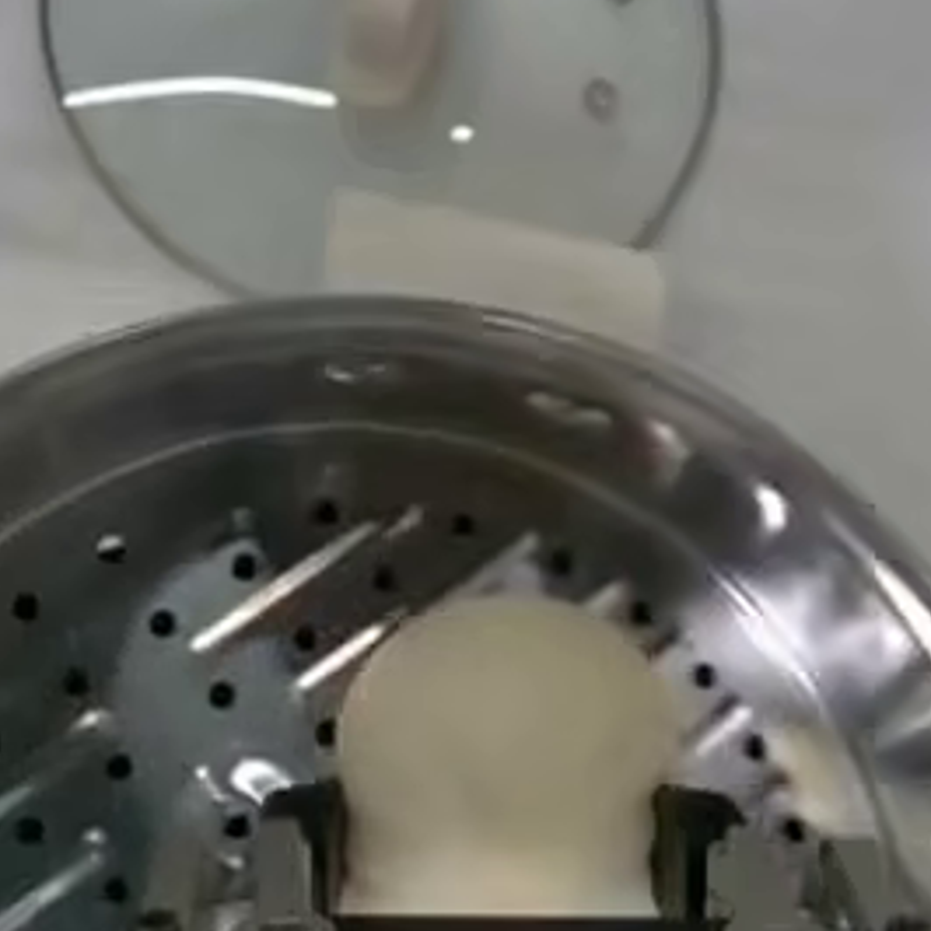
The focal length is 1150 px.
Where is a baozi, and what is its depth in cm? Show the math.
Pixel: (498, 747)
Edges: (337, 754), (677, 754)
Apparent size = 677 - 337 = 340 px
Actual size ~ 6.7 cm
Depth = focal length * actual size / apparent size = 1150 * 6.7 / 340 = 22.7 cm
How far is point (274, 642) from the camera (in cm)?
29.0
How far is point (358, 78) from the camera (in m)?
0.44
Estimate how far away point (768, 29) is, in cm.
50.5
